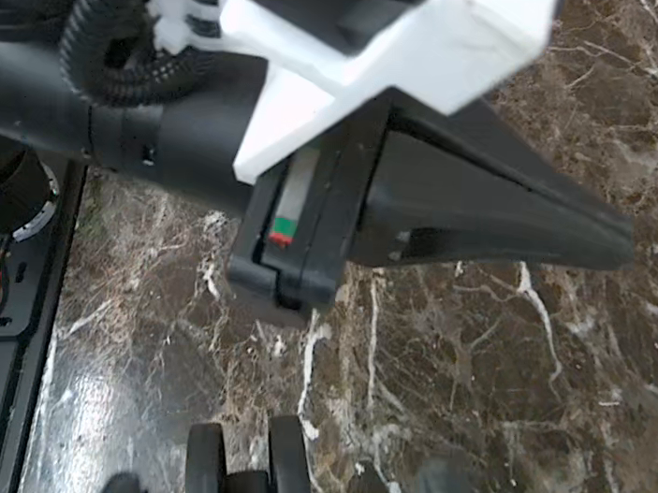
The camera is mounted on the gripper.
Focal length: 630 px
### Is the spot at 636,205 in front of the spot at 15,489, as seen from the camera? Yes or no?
No.

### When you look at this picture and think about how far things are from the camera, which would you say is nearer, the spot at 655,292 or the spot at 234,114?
The spot at 234,114.

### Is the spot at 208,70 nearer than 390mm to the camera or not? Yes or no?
Yes.

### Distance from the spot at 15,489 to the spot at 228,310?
~165mm.

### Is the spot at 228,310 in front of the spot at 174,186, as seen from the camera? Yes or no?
No.

